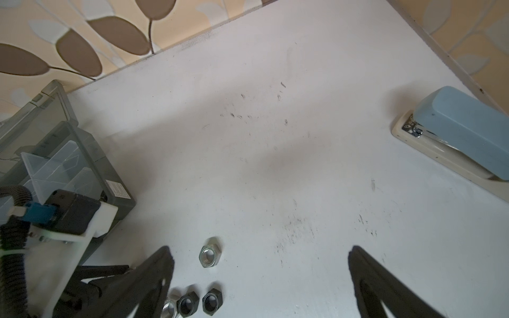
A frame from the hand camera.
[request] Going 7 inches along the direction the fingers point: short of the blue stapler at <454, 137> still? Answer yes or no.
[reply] No
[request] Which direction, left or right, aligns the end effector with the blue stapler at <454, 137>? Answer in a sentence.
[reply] It's right for the blue stapler at <454, 137>.
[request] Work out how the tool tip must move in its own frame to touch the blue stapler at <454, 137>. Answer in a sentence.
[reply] It's 7.9 inches right, 0.8 inches up and 4.4 inches forward in the gripper's frame.
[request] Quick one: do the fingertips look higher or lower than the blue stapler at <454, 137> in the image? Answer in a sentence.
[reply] In the image, the fingertips appear lower than the blue stapler at <454, 137>.
